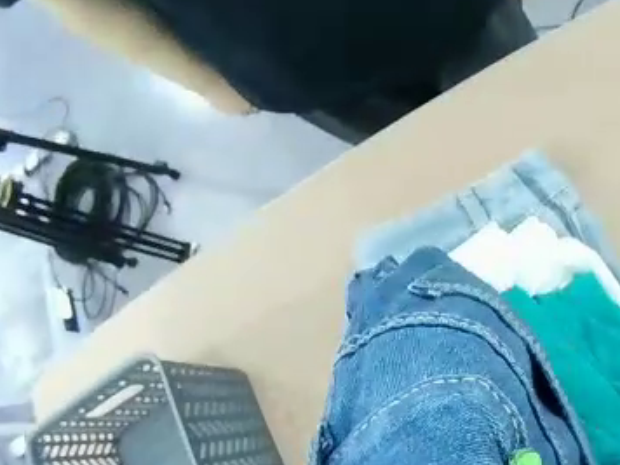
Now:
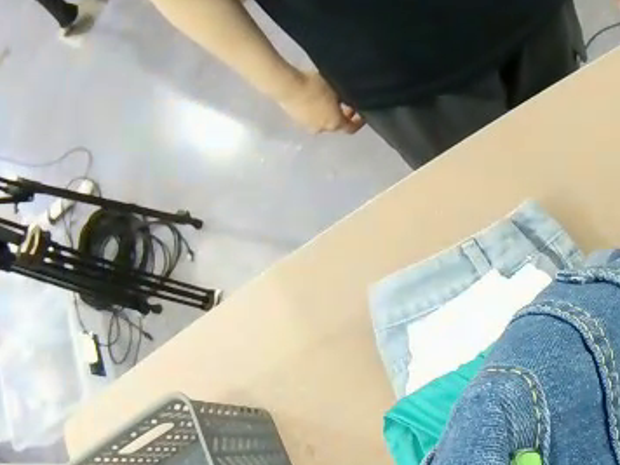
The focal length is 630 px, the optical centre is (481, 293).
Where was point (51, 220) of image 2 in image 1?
[27, 172]
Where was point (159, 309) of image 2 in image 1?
[134, 262]
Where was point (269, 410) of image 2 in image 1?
[244, 370]
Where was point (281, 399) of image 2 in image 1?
[258, 359]
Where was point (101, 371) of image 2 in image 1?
[75, 327]
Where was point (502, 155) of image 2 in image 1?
[502, 101]
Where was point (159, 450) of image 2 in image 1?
[128, 413]
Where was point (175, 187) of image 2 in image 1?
[152, 136]
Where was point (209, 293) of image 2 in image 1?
[185, 246]
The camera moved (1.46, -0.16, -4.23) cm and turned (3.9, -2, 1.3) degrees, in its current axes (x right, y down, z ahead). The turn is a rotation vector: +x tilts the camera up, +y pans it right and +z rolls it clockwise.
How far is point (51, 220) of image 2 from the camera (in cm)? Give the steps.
Same point in image 1: (27, 172)
Lens distortion: too large to triangulate
Depth ≈ 203.7 cm
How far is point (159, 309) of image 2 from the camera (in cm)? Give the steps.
Same point in image 1: (134, 262)
Lens distortion: too large to triangulate
Depth ≈ 176.1 cm
